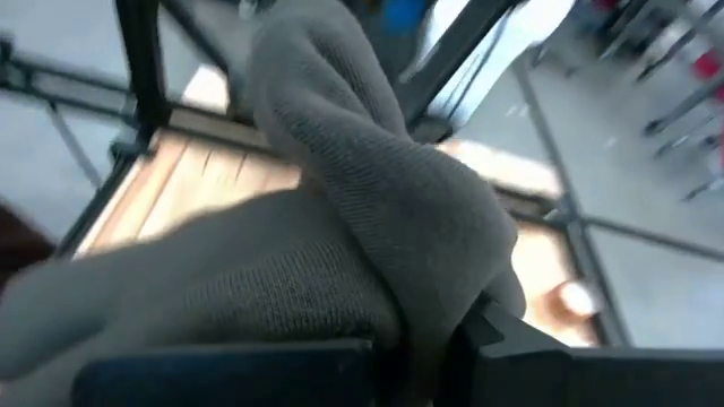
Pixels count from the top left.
pixel 153,45 vs the olive garment at 395,226 nearer - The olive garment at 395,226
pixel 354,243 depth estimate - 7 centimeters
depth of pixel 385,169 - 7 centimeters
pixel 291,69 distance from lens - 8 centimeters
pixel 327,159 camera depth - 7 centimeters
pixel 368,94/pixel 636,323 farther from lens - Pixel 636,323
